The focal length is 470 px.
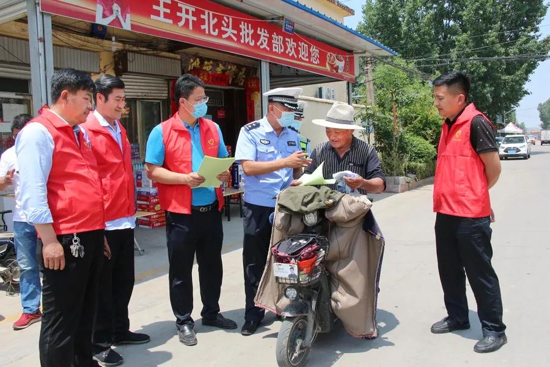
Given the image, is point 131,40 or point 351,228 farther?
point 131,40

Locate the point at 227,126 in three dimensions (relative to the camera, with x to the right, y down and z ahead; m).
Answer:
(-1.16, -1.39, 11.57)

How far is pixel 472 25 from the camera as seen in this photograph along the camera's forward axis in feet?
83.0

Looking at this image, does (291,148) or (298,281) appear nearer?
(298,281)

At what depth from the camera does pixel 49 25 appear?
4.59m

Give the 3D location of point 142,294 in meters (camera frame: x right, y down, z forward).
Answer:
(-1.34, 1.13, 4.78)

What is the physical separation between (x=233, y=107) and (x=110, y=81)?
817 cm

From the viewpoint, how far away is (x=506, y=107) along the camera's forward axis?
90.1 ft

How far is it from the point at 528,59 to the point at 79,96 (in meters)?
27.1

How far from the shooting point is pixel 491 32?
2489 cm

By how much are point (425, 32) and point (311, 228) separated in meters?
27.3

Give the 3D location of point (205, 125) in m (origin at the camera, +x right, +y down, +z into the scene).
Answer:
(-0.56, -0.46, 3.77)

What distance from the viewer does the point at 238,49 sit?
7.23m

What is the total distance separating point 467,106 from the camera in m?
3.57

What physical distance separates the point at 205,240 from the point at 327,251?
1016mm

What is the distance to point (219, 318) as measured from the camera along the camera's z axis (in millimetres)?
3902

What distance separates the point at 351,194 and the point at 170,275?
1514 millimetres

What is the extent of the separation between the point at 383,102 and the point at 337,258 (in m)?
12.1

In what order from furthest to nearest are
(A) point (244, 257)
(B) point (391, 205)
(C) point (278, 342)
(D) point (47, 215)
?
(B) point (391, 205), (A) point (244, 257), (C) point (278, 342), (D) point (47, 215)

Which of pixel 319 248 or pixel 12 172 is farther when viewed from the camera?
pixel 12 172

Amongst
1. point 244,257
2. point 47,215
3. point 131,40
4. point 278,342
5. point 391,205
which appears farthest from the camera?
point 391,205

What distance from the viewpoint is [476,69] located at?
25.0m

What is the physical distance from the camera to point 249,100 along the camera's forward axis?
11.2m
